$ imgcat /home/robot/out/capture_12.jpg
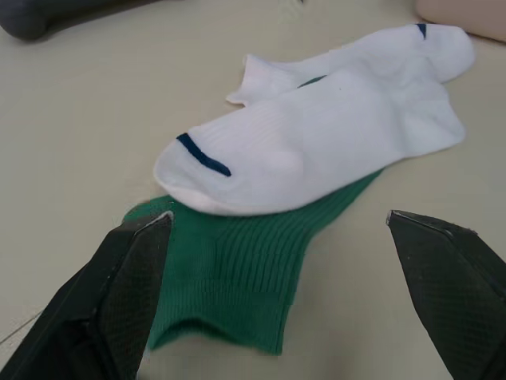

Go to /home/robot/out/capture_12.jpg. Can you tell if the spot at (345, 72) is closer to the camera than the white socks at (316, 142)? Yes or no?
no
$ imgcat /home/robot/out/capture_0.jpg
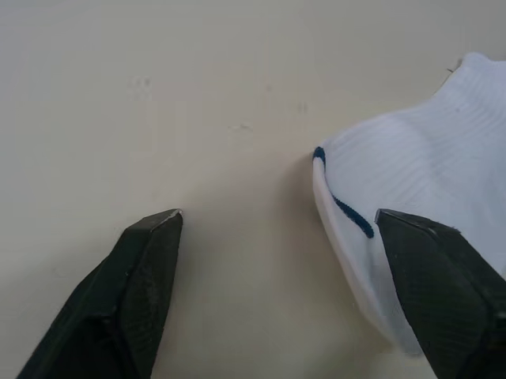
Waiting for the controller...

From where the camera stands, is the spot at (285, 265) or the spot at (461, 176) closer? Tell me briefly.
Going with the spot at (285, 265).
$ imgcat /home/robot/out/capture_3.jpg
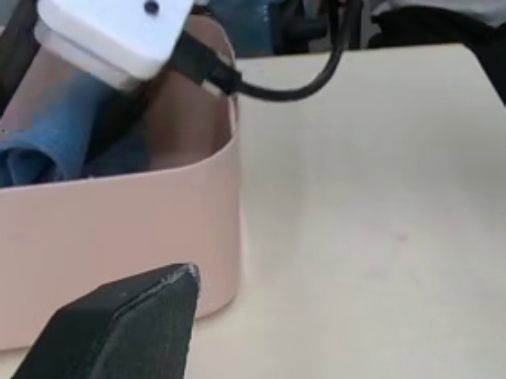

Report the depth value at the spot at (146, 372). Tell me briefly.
8.1 cm, roughly.
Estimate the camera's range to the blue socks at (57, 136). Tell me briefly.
Looks like 35.0 cm.
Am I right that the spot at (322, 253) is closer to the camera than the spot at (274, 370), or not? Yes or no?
no
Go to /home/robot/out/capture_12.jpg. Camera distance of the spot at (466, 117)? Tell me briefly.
22.7 cm or so.
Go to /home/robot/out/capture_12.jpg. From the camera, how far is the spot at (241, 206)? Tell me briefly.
It's roughly 17.2 cm from the lens.
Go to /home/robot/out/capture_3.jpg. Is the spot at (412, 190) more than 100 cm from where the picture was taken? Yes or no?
no
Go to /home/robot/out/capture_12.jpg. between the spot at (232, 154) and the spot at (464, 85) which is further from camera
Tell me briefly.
The spot at (464, 85) is the more distant one.
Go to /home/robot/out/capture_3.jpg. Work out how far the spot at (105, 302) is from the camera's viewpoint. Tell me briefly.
It's 8.2 cm away.
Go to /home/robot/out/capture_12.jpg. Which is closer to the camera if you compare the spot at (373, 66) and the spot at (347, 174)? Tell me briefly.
Pretty sure it's the spot at (347, 174).
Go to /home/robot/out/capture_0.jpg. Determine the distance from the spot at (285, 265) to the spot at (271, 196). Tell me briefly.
The distance is about 2.5 cm.
